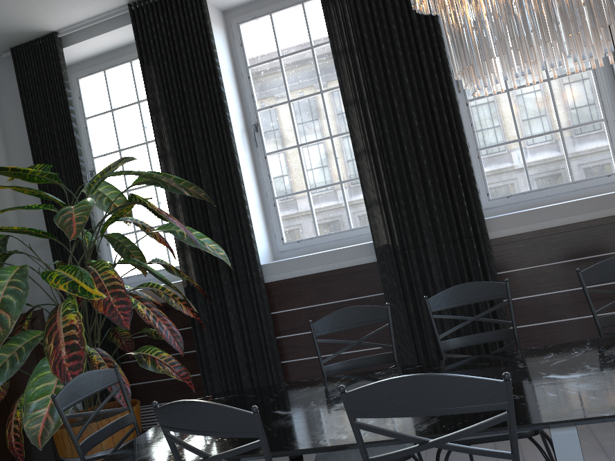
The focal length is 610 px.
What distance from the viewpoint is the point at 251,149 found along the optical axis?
4705 mm

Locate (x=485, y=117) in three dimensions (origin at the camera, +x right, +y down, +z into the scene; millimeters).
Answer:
(1223, -777, 4149)

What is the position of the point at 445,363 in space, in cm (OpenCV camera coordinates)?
(57, 55, 255)

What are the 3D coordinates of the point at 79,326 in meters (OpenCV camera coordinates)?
(-1.16, 0.49, 3.17)

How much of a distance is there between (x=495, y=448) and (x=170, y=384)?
2407 millimetres

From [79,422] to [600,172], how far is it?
3746 mm

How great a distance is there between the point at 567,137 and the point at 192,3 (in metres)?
2.75

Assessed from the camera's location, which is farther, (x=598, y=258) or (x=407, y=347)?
(x=407, y=347)

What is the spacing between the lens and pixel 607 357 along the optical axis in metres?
2.13

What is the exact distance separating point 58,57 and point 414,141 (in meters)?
2.83

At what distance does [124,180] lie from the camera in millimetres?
5113

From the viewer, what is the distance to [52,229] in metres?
4.84

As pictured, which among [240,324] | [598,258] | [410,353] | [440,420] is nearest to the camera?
[440,420]

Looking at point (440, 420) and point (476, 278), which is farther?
point (476, 278)

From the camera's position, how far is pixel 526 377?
2.12m

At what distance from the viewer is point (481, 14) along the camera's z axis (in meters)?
1.94

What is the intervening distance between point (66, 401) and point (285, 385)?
91cm

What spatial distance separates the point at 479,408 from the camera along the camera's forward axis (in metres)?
1.40

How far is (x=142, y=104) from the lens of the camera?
198 inches

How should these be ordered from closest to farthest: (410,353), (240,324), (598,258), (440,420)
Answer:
(440,420)
(598,258)
(410,353)
(240,324)

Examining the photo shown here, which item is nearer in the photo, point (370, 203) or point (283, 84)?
point (370, 203)

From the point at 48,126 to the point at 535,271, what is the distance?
3.73 m

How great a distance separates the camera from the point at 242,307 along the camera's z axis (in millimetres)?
4338
